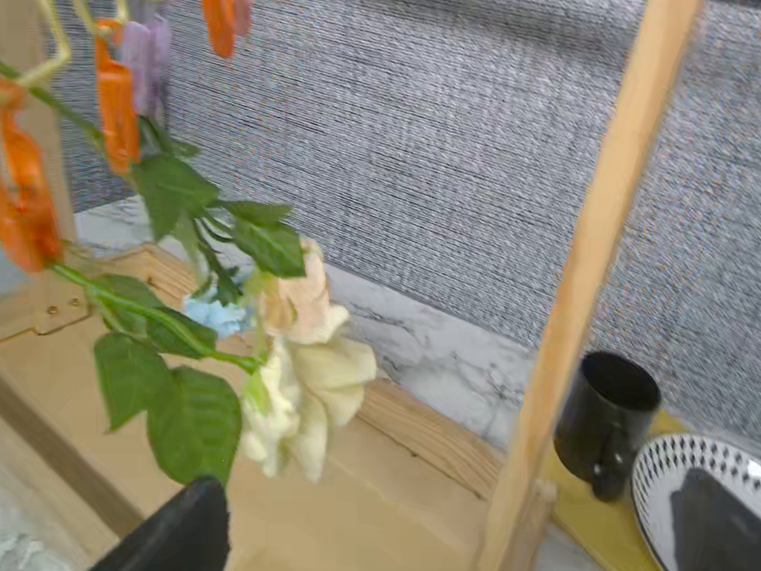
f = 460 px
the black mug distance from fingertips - 36.2 centimeters
